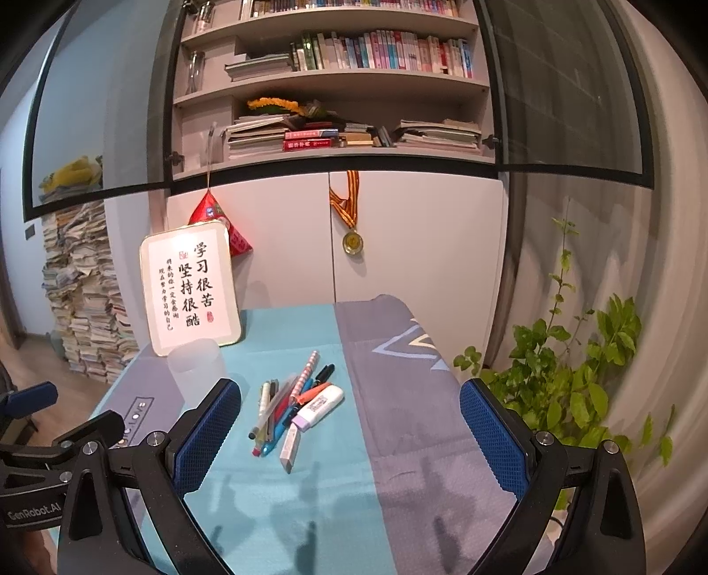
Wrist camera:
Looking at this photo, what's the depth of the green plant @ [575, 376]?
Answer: 16.2 inches
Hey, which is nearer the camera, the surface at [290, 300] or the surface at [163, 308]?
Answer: the surface at [163, 308]
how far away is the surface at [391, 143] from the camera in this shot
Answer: 31.5 inches
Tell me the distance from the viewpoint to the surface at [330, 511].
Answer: 7.9 inches
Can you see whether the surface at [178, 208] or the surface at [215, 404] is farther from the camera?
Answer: the surface at [178, 208]
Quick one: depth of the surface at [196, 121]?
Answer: 25.2 inches
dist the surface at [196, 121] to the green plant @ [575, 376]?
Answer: 49.2 inches
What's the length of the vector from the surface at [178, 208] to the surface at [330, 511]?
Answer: 33.1 inches
